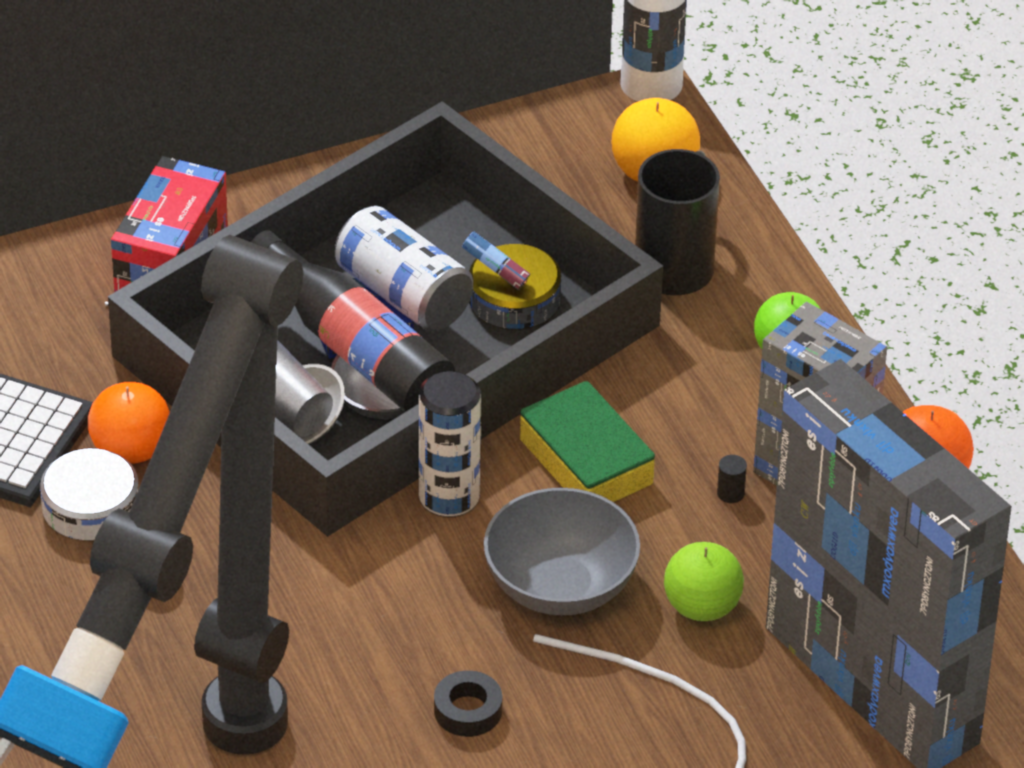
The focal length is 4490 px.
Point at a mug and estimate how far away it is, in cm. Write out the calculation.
Pixel: (679, 217)
Endpoints: (672, 294), (680, 149)
Size in the image = √((680 − 672)² + (294 − 149)²) = 145 px
Actual size ≈ 13.4 cm
Distance from the camera = focal length × actual size ÷ size in the image = 4490 × 13.4 ÷ 145 = 414.9 cm
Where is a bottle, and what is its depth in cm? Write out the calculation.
Pixel: (362, 330)
Endpoints: (323, 341), (366, 290)
Size in the image = √((366 − 323)² + (341 − 290)²) = 67 px
Actual size ≈ 6.0 cm
Distance from the camera = focal length × actual size ÷ size in the image = 4490 × 6.0 ÷ 67 = 402.1 cm
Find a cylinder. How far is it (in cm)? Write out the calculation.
Pixel: (731, 478)
Endpoints: (730, 502), (733, 455)
Size in the image = √((733 − 730)² + (502 − 455)²) = 47 px
Actual size ≈ 4.2 cm
Distance from the camera = focal length × actual size ÷ size in the image = 4490 × 4.2 ÷ 47 = 401.2 cm
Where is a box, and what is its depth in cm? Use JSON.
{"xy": [168, 218], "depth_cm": 408.8}
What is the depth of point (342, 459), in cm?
387.2
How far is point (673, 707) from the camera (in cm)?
377.6
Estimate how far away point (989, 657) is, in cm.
367.3
